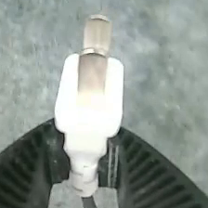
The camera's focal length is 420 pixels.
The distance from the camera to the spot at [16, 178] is 10.5 centimeters.
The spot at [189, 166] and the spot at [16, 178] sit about 12.9 centimeters from each other.
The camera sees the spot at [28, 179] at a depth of 10.6 centimeters.
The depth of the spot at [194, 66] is 19.5 centimeters.
